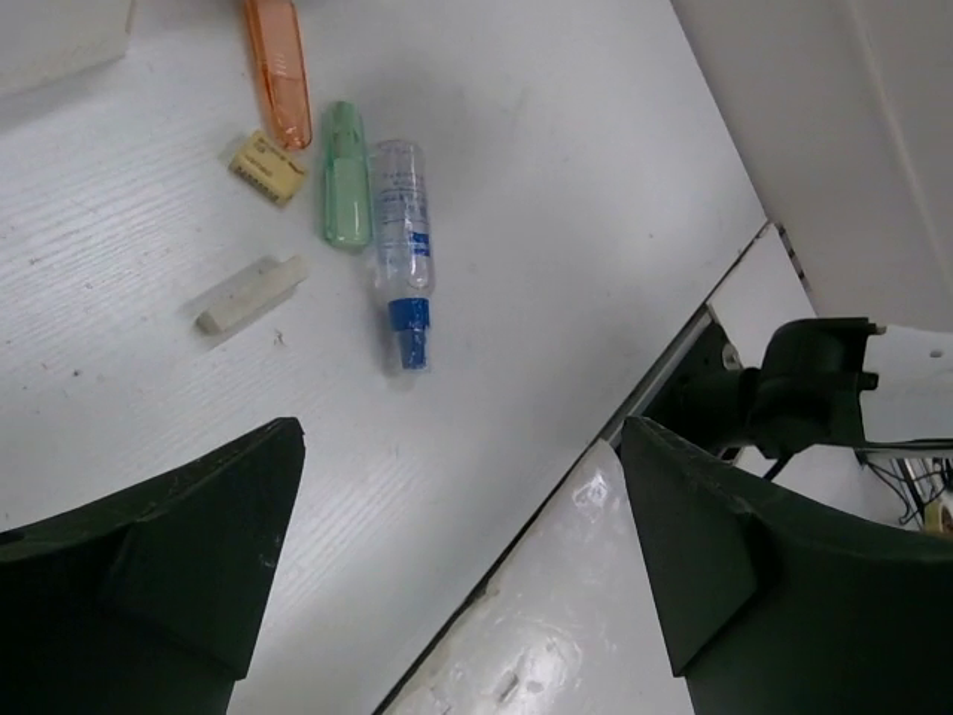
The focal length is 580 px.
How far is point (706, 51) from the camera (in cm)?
61.2
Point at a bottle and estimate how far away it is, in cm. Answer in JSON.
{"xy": [402, 239], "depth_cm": 31.8}
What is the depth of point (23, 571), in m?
0.06
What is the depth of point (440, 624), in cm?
33.0
